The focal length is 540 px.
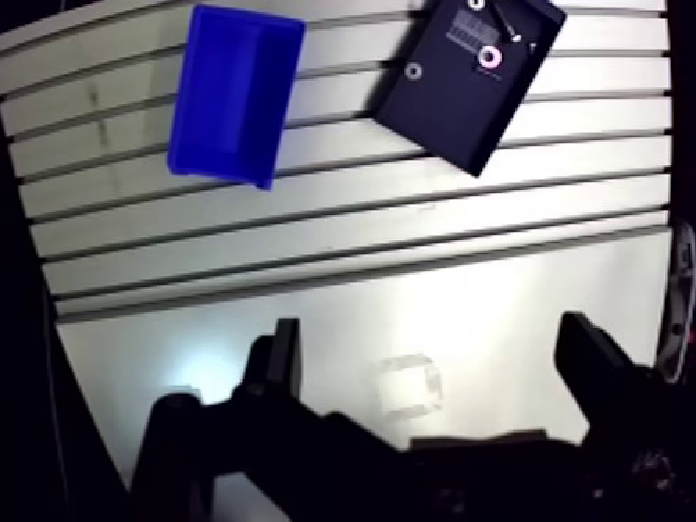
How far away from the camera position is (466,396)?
66.8 centimetres

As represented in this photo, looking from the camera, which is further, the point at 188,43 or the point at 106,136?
the point at 106,136

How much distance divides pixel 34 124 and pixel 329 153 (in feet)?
1.10

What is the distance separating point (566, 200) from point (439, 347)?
235 millimetres

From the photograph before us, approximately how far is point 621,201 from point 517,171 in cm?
15.6

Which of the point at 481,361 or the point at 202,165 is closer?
the point at 202,165

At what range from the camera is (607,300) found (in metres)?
0.64

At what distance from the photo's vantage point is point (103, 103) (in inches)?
19.99

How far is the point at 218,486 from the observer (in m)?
0.69

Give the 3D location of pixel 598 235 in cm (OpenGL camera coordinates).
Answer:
(31.4, 3.3, -61.8)

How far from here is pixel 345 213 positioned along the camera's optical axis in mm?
580

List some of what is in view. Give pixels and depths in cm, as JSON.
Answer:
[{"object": "shallow dark rectangular tray", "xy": [467, 78], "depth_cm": 53.1}, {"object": "open blue plastic bin", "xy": [232, 92], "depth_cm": 51.8}]

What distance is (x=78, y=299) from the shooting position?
0.59m

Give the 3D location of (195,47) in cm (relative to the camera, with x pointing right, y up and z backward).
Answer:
(-13.5, 19.0, -43.5)

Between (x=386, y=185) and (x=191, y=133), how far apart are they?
21.3 cm

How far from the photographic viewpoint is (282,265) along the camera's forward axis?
59.6 cm

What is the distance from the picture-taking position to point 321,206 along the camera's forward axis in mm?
572

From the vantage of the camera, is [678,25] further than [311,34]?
Yes
